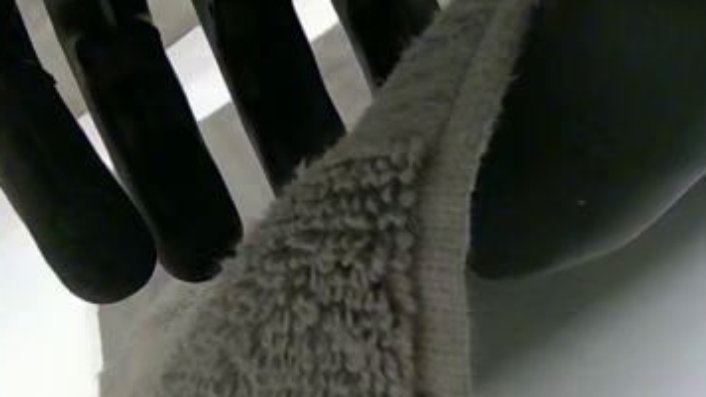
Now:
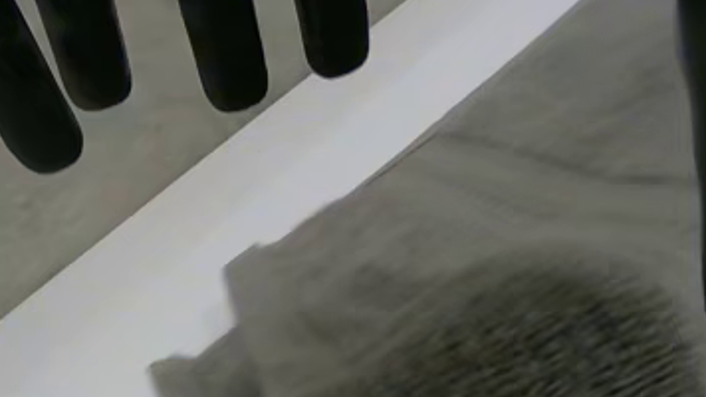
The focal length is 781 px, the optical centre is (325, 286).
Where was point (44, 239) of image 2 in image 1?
out of view
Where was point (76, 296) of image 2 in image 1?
out of view
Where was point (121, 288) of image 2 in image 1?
out of view
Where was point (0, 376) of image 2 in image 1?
out of view
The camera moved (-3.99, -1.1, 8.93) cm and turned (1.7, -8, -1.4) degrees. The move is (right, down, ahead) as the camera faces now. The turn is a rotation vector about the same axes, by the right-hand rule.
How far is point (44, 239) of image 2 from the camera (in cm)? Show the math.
Match in image 1: out of view, so can't triangulate
Depth ≈ 53.6 cm
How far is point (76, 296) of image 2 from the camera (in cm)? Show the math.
Match in image 1: out of view, so can't triangulate
Depth ≈ 46.4 cm
